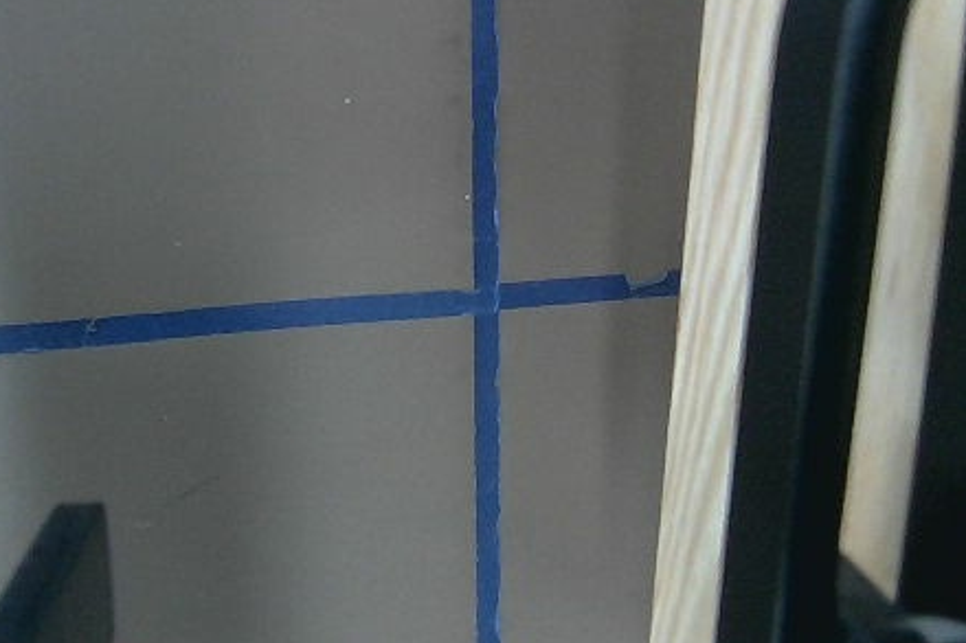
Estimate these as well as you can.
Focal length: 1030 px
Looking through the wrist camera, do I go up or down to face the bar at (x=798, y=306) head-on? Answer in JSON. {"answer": "up"}
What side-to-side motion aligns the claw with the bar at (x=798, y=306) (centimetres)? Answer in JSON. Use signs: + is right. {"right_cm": 3.6}
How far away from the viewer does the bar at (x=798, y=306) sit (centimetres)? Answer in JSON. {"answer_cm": 10.5}
